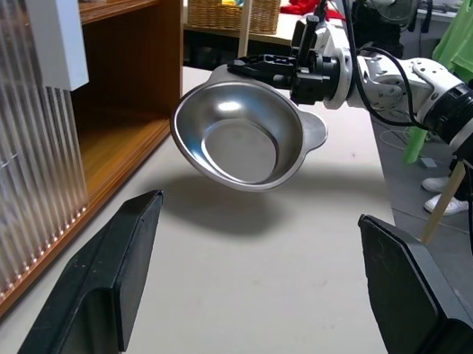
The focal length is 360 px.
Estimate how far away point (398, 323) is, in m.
0.083
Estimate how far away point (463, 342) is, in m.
0.067
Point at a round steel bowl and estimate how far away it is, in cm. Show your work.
Pixel: (244, 135)
Edge pixels: (183, 96), (297, 168)
Apparent size = sqrt((297 - 183)^2 + (168 - 96)^2) = 135 px
Physical size: about 13.6 cm
Depth = focal length * physical size / apparent size = 360 * 13.6 / 135 = 36.3 cm
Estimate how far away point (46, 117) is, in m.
0.224
